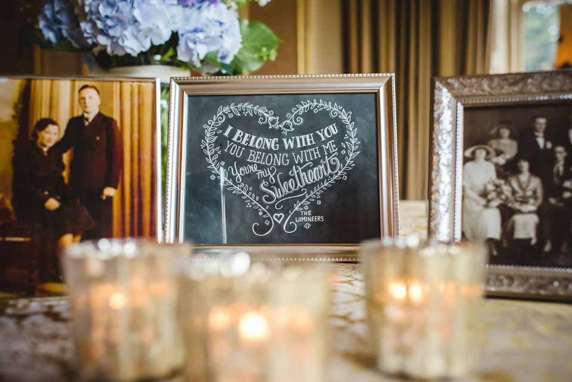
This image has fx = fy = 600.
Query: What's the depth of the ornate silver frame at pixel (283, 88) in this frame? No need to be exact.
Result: Depth: 664 mm.
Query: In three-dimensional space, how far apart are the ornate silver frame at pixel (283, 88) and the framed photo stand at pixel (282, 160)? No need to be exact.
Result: They're about 81 mm apart.
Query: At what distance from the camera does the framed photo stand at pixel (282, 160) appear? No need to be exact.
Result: Close to 653 mm.
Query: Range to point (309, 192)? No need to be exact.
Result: Its depth is about 647 mm.
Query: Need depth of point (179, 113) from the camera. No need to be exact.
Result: Estimated at 659 mm.
